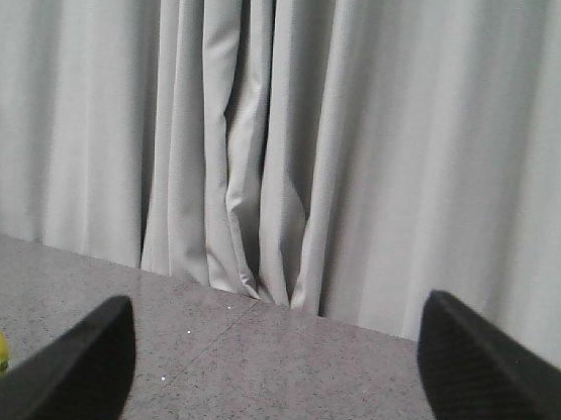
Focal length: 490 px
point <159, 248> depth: 0.749 m.
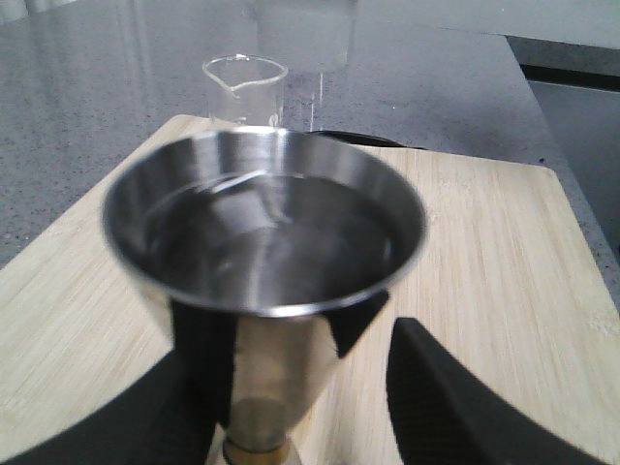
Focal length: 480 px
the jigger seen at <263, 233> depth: 0.106 m.
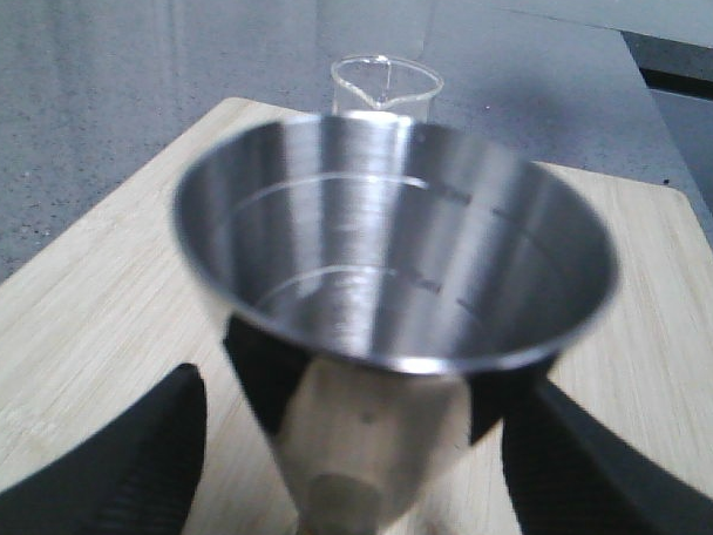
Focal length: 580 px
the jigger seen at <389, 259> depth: 0.101 m.
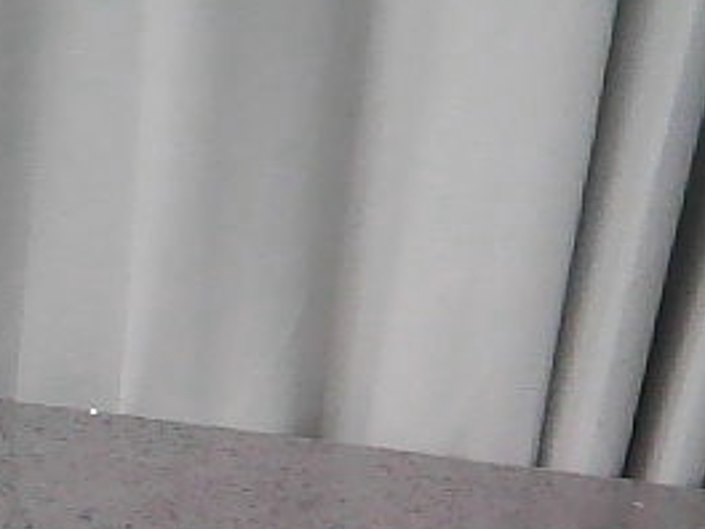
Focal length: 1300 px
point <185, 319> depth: 0.693 m.
